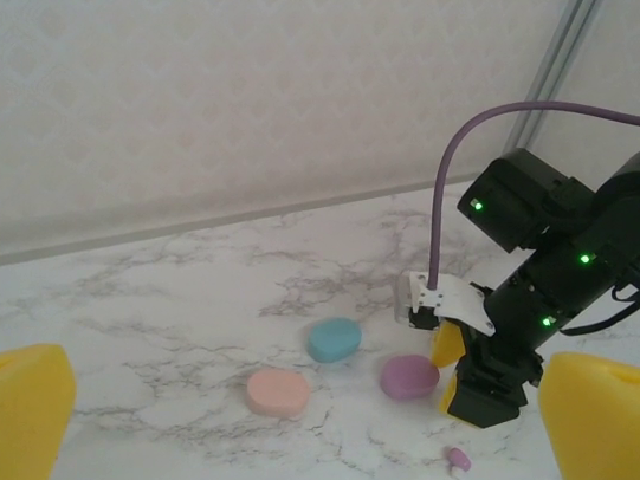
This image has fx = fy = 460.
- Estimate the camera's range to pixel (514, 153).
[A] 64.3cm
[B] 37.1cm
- [B]
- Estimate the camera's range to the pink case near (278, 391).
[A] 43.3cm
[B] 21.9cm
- [A]
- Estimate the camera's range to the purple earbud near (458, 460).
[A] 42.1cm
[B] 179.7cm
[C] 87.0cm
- [A]
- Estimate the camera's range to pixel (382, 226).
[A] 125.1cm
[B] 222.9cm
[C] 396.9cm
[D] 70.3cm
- [D]
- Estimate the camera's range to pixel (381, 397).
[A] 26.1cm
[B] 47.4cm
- [B]
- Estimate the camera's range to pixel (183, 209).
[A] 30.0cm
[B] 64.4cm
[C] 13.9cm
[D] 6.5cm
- [B]
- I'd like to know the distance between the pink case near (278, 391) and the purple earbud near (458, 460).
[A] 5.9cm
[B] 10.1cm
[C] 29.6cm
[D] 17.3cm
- [D]
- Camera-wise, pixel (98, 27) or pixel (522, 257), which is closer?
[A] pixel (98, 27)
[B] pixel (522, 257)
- [A]
